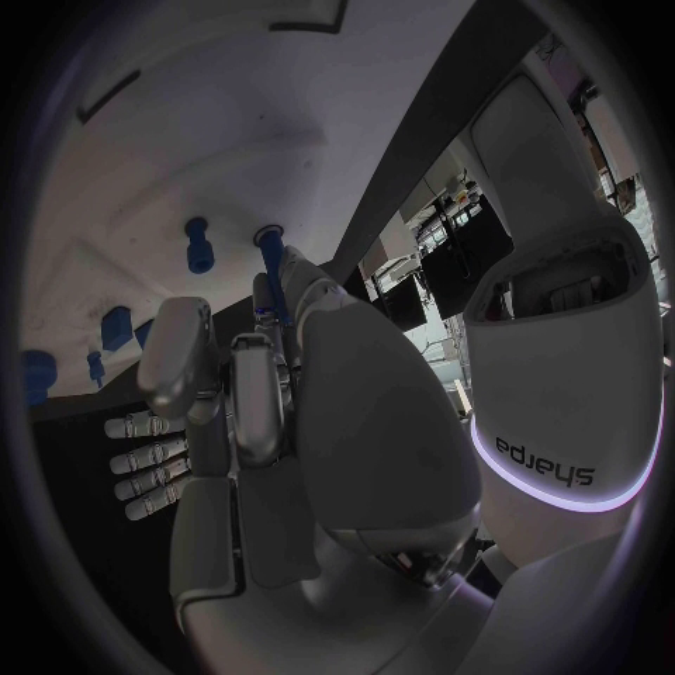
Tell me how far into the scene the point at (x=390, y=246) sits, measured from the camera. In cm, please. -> ~134.3 cm
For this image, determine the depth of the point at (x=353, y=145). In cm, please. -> ~8.9 cm
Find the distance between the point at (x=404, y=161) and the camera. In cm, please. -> ~12.1 cm
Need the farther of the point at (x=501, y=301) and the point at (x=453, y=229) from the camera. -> The point at (x=453, y=229)
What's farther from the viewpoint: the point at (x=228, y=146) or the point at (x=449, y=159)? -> The point at (x=449, y=159)
